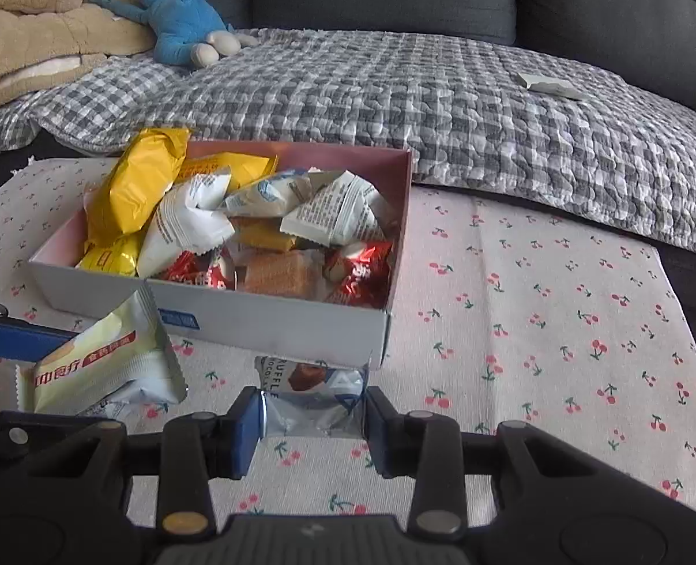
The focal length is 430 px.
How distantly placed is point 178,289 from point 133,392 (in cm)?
8.5

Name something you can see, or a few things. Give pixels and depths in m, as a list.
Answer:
- green packet [106,361]: 0.157 m
- silver truffle chocolate wrapper [311,397]: 0.135 m
- checked blanket [429,97]: 0.403 m
- blue plush toy [181,16]: 0.628 m
- open snack box [269,316]: 0.224 m

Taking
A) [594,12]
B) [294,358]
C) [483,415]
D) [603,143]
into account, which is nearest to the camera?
[483,415]

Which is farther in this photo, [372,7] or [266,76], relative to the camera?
[372,7]

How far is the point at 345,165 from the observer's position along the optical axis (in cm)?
36.5

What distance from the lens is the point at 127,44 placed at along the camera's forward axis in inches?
26.62

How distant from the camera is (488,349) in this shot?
25.3 cm

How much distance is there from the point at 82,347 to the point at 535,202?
396 mm

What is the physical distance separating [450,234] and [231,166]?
18.4cm

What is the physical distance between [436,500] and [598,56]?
915 mm

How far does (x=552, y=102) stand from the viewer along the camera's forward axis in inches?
15.86

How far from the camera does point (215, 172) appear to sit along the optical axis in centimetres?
31.0

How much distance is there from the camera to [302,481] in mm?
189

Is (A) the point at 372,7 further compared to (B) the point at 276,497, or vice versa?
(A) the point at 372,7

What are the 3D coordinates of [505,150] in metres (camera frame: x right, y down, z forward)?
(0.148, -0.122, 0.368)

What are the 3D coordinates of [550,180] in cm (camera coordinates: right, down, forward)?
(18.8, -9.5, 35.9)

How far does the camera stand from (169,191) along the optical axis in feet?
0.952

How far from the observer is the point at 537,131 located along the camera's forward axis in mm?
372
